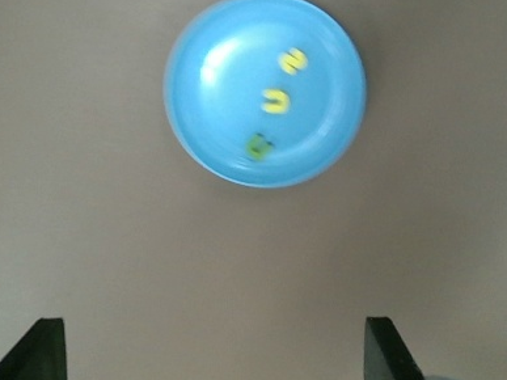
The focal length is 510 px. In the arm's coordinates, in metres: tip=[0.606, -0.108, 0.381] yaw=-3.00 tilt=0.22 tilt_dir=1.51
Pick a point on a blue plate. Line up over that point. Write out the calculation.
Blue plate: at (263, 85)
Spot straight below the gripper: (255, 86)
Offset right in the image ≈ 0.009 m
Offset up in the image ≈ 0.001 m
Image right, in the arm's axes = (cos(yaw), sin(yaw)) = (cos(-3.00), sin(-3.00)) = (-0.990, -0.141)
Image up, in the arm's axes = (-sin(yaw), cos(yaw)) = (0.141, -0.990)
Move = offset right × image right + offset up × image up = 0.009 × (-0.990, -0.141) + 0.001 × (0.141, -0.990) = (-0.009, -0.002) m
New position = tip + move = (0.606, -0.108) + (-0.009, -0.002) = (0.597, -0.110) m
Distance to move = √((-0.009)² + (-0.002)²) = 0.009 m
Lined up before moving (within 0.02 m)? 0.009 < 0.02, so yes
